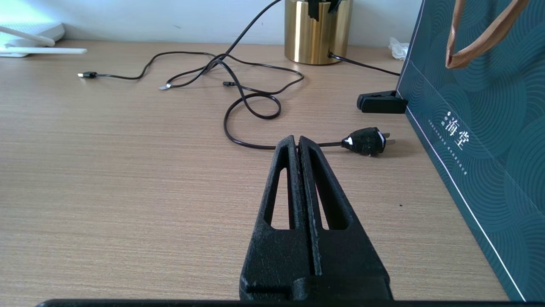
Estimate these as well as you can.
At which pixel can you see the dark green bag, and how far away, in centimetres? Answer not visible if you can't see it.
481,128, 22.4 centimetres
black two-pin plug visible? Return a boolean.
True
